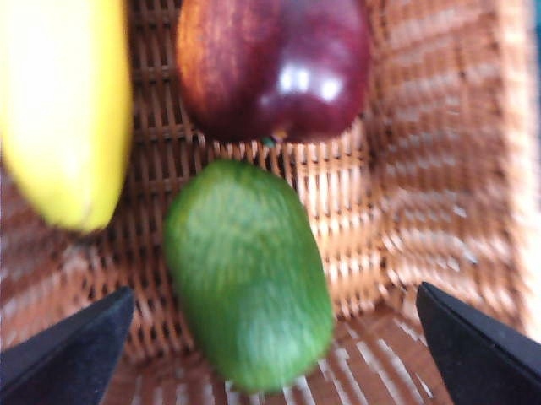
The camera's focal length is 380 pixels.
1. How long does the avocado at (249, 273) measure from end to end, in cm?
~7.7 centimetres.
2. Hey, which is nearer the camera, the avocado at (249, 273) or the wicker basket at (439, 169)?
The avocado.
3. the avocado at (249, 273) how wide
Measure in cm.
~5.0 centimetres.
